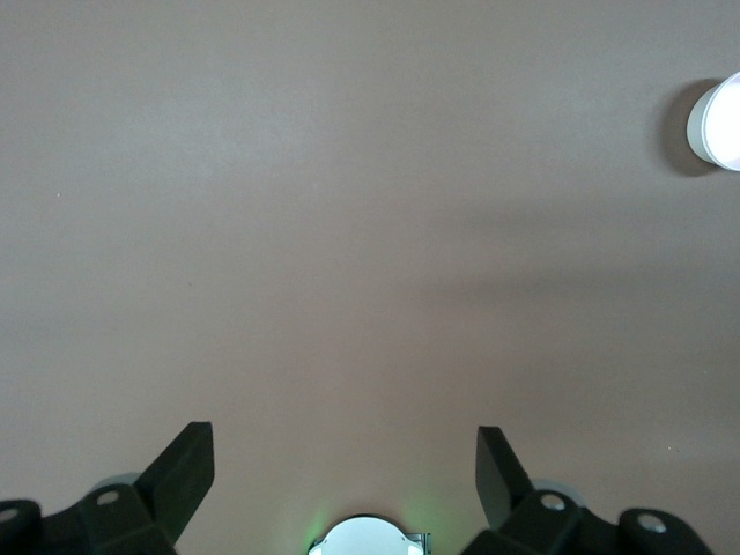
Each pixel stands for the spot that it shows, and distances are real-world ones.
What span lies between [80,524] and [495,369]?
23.69 inches

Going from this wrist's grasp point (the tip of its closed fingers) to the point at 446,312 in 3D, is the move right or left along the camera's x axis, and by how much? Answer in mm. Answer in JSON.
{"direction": "right", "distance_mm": 113}

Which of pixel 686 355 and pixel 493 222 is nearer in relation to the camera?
pixel 493 222

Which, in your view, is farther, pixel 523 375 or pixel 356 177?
pixel 523 375

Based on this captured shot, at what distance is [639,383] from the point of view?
64.8cm

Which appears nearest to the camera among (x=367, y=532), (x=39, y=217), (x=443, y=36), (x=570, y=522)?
(x=570, y=522)

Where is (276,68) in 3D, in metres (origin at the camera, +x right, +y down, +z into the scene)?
(-0.121, -0.268, 0.558)

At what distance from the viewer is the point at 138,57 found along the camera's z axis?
555mm

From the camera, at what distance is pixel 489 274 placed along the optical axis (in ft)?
2.017

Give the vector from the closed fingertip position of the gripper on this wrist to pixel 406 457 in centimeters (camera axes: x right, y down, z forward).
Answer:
(6.0, 20.3, 51.4)

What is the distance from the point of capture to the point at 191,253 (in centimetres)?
61.1

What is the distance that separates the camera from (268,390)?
2.150 ft

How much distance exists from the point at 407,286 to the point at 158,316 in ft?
1.158

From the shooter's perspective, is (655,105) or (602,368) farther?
(602,368)

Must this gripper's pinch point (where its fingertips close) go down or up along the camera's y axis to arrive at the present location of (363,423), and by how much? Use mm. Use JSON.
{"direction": "down", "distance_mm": 148}

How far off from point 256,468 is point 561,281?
0.530 m

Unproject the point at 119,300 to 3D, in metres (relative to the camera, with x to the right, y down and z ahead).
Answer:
(-0.357, 0.025, 0.626)

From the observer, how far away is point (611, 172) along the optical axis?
0.583 m

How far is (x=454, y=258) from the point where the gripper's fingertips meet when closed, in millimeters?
472

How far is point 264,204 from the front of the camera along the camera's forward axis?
595 mm

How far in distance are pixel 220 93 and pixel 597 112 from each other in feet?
1.575

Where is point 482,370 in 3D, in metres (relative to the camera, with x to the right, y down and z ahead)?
(0.157, 0.127, 0.646)

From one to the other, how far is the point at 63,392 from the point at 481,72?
73.9cm

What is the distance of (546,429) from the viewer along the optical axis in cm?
66.5

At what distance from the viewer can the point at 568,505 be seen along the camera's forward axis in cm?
10.3

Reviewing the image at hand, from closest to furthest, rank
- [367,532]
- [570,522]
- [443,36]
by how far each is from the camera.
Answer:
[570,522] → [443,36] → [367,532]

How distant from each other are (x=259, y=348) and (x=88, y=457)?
0.329 meters
